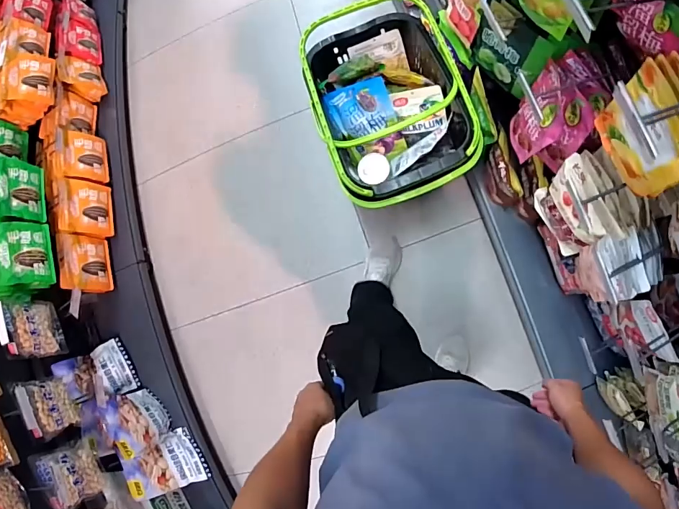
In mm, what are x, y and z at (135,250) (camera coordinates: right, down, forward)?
(-758, 2, 1514)

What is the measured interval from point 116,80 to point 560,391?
1889mm

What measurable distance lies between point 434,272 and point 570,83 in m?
0.753

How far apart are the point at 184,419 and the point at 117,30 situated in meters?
1.607

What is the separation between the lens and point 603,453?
455 mm

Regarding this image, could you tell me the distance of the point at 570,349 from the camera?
3.891 ft

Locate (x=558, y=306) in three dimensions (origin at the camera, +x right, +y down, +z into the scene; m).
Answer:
(0.644, 0.169, 1.203)

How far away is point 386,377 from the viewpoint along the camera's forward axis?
679 millimetres

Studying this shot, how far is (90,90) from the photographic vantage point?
1.475 m

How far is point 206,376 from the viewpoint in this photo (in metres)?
1.470

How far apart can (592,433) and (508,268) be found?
795 mm

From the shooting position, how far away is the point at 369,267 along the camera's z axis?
1.379 metres

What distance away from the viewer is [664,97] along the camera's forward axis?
1.464 feet

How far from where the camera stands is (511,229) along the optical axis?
1.231 meters

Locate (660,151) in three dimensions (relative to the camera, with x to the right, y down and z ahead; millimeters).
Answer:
(461, -145, 508)

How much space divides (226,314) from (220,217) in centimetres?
35.1

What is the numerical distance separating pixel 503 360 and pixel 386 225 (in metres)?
0.593

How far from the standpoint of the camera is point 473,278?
1348mm
